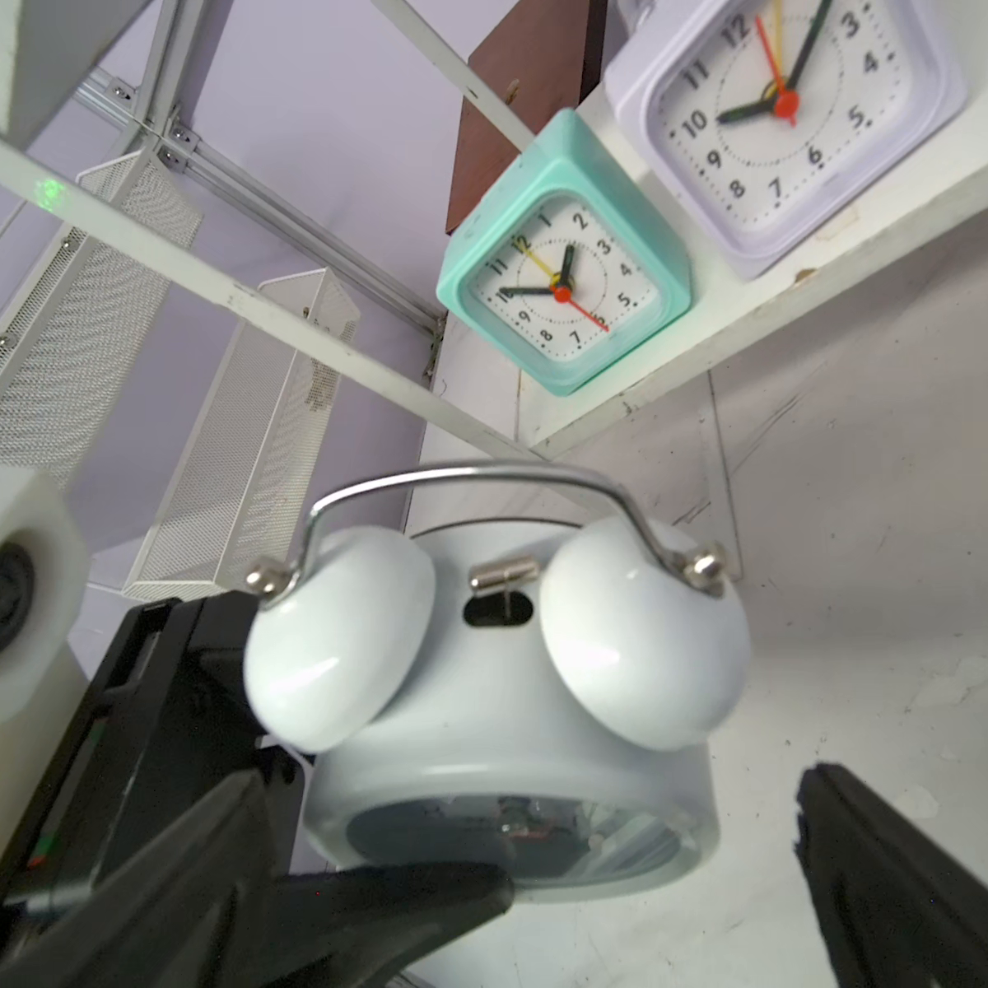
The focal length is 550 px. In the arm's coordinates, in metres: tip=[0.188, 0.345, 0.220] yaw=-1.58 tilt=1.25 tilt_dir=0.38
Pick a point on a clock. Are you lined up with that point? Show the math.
Clock: at (565, 269)
Where the gripper would land if it went straight down: (533, 798)
Error right in the picture ~ 0.008 m
Error up in the picture ~ 0.134 m
Picture right, in the arm's axes = (cos(yaw), sin(yaw)) = (cos(-1.58), sin(-1.58)) = (-0.009, -1.000)
Picture up, in the arm's axes = (-sin(yaw), cos(yaw)) = (1.000, -0.009)
Move = error right * picture right + error up * picture up = 0.008 * (-0.009, -1.000) + 0.134 * (1.000, -0.009) = (0.134, -0.009) m
Goal = tip + move = (0.188, 0.345) + (0.134, -0.009) = (0.322, 0.336) m
Length of the move = sqrt(0.134**2 + (-0.009)**2) = 0.134 m
Lined up (within 0.02 m)? 0.134 >= 0.02, so no
